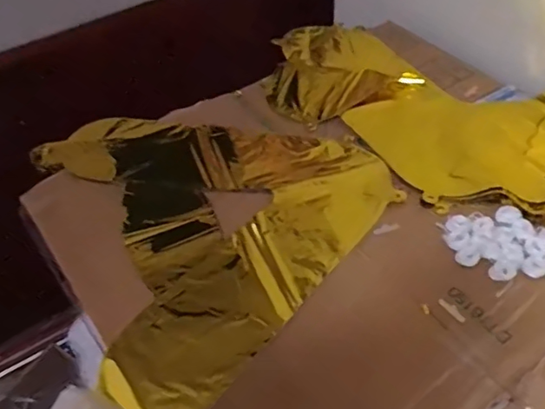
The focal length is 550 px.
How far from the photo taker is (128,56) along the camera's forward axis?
0.960 metres

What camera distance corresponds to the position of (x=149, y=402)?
0.449 metres

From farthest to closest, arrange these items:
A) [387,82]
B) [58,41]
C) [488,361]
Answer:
1. [58,41]
2. [387,82]
3. [488,361]

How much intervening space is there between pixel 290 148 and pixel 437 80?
9.90 inches

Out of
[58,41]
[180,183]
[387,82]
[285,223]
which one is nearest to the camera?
[285,223]

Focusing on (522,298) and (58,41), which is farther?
(58,41)

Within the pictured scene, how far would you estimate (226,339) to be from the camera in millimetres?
484

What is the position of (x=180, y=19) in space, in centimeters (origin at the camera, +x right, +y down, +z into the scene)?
(-16.6, -33.5, 99.6)

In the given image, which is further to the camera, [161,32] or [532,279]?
[161,32]

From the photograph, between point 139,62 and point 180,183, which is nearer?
point 180,183

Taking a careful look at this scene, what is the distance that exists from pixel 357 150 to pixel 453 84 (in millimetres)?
185

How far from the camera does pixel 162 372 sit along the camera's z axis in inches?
18.26

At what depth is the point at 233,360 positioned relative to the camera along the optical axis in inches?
18.64

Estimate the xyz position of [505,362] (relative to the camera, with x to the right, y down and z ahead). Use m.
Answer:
(0.194, 0.131, 0.468)

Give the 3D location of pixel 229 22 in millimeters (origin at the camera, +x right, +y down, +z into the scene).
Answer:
(-85, -361, 1089)

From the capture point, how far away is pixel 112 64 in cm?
94.5

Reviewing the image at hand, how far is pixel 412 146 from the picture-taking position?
2.075 ft

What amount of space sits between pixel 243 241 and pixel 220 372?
0.436 feet

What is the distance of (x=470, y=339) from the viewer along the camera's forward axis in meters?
0.482

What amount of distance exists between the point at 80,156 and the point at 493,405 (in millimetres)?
545

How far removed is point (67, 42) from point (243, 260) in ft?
1.642

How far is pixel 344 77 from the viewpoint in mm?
714

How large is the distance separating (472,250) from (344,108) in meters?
0.240
